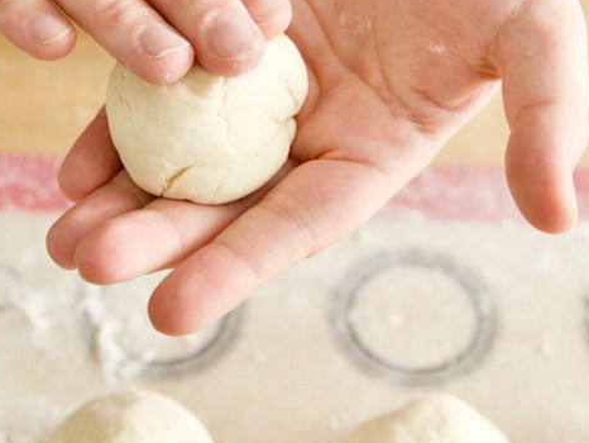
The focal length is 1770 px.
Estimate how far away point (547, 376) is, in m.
0.516
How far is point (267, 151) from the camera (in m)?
0.455
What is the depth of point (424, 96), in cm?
45.0
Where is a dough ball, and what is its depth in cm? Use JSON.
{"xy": [207, 125], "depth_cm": 44.6}
